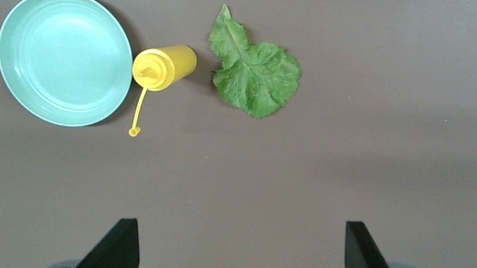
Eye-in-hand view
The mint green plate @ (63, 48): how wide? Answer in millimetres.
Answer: about 198 mm
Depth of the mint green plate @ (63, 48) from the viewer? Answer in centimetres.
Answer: about 52.7 cm
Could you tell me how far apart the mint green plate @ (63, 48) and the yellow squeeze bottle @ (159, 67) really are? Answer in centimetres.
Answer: about 23.9 cm
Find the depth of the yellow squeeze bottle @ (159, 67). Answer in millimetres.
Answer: about 386 mm
